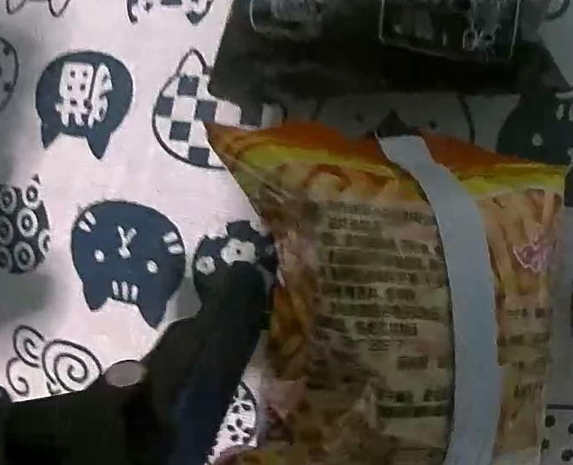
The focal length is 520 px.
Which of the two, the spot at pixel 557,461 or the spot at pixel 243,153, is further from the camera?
the spot at pixel 557,461
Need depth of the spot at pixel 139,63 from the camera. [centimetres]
14.9 centimeters
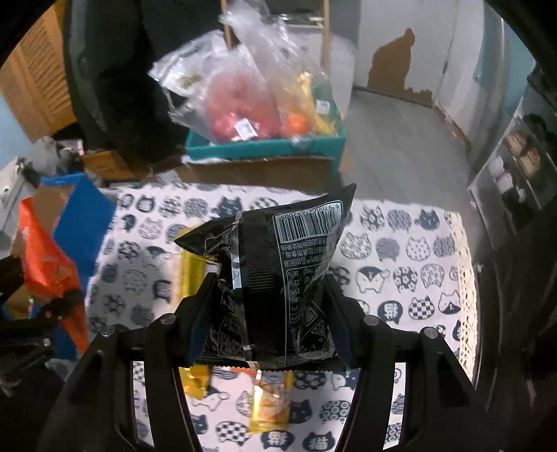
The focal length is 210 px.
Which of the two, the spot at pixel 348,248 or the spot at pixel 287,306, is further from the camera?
the spot at pixel 348,248
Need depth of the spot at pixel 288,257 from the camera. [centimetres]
8.0 centimeters
